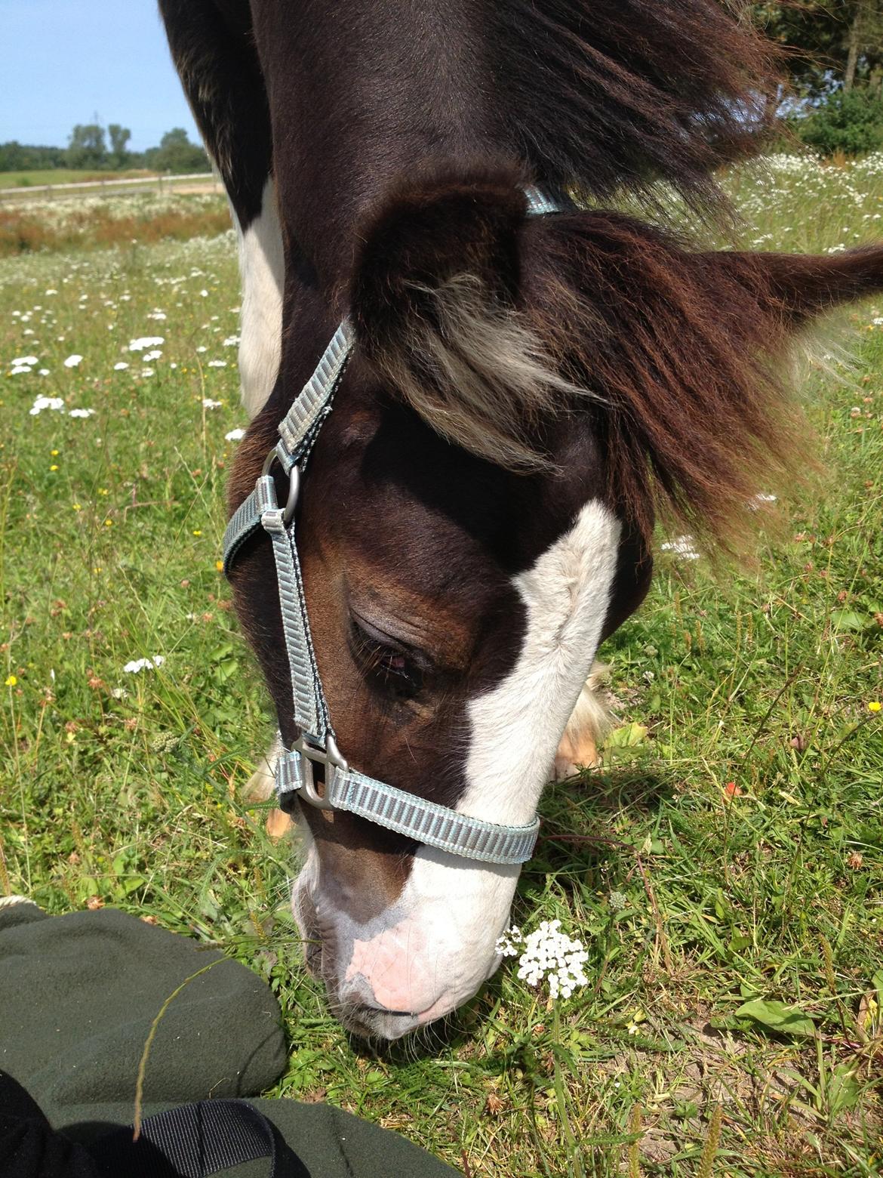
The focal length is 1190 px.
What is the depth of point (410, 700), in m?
0.671
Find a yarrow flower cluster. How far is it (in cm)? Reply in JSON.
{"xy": [546, 957], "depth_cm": 75.2}
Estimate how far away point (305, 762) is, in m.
0.718
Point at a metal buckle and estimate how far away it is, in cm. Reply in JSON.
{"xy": [323, 759], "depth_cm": 70.3}
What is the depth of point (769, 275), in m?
0.654
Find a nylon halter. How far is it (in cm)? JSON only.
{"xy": [304, 655], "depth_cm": 70.4}
